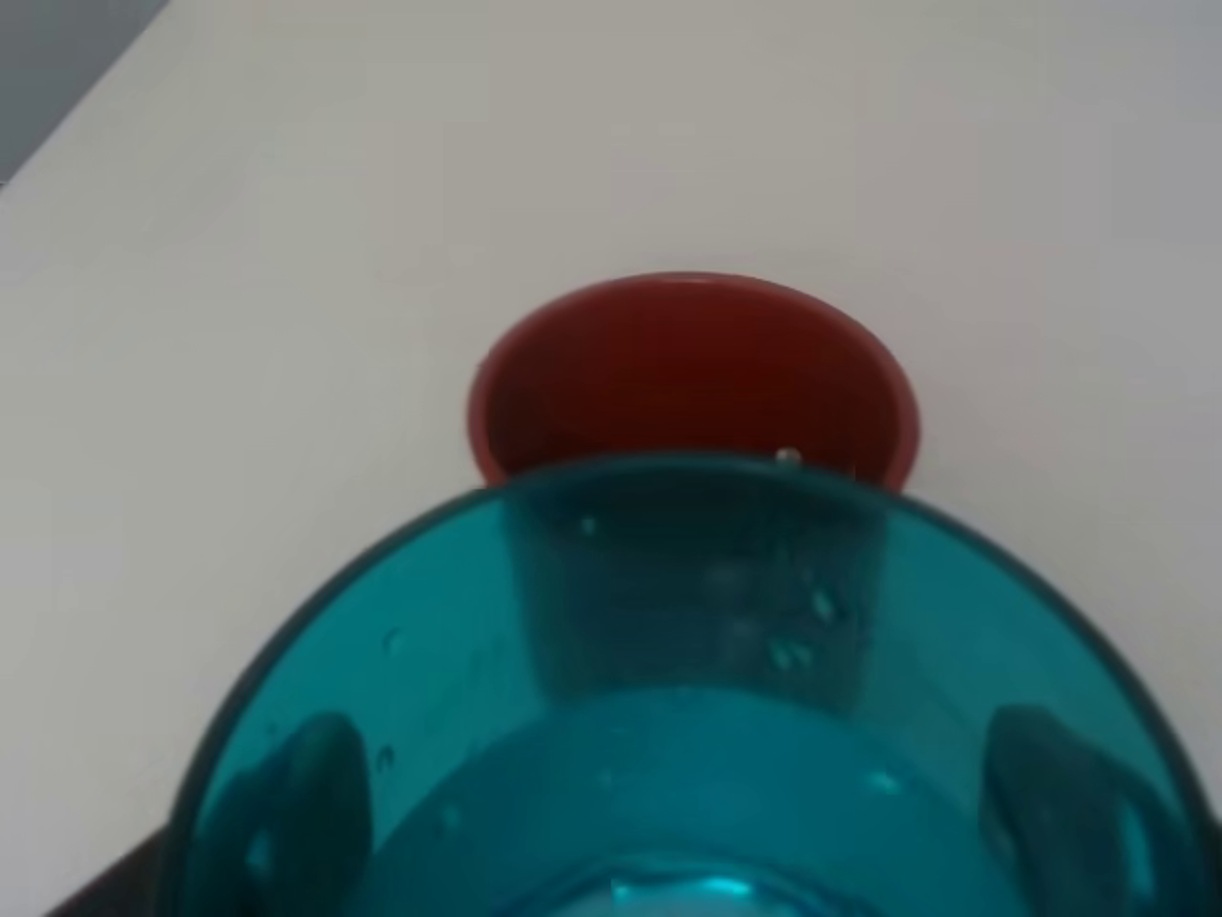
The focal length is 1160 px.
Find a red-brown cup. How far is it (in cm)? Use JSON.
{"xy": [692, 392], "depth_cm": 26.0}
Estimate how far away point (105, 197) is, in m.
0.443
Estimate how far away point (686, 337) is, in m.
0.251
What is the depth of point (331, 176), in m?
0.452
